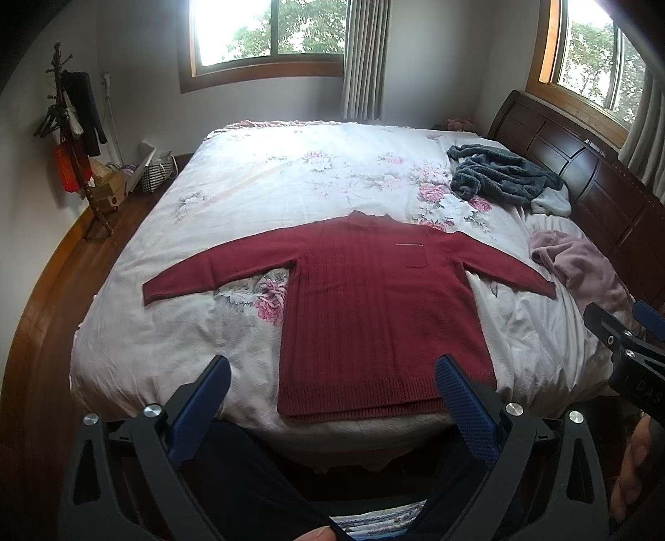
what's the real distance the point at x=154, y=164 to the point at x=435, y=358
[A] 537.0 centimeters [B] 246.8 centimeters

[B]

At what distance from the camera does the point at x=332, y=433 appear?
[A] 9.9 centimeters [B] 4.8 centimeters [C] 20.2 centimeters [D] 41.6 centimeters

[D]

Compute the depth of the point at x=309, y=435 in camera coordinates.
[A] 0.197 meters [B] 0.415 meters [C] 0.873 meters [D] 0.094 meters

[B]

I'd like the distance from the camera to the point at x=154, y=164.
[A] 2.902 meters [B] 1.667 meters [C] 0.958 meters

[B]

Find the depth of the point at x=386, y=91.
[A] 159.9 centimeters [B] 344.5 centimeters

[A]

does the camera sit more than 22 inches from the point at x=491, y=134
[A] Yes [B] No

[A]

